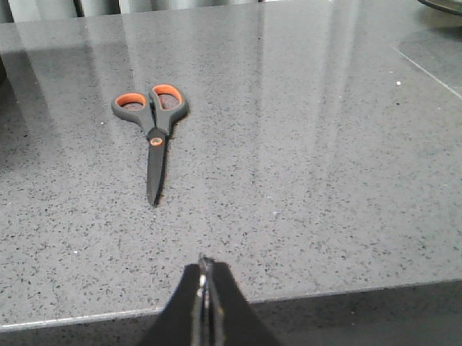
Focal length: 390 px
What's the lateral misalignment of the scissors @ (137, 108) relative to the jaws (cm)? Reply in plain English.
7.3 centimeters to the left, more or less.
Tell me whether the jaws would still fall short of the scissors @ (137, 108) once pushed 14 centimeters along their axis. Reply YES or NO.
YES.
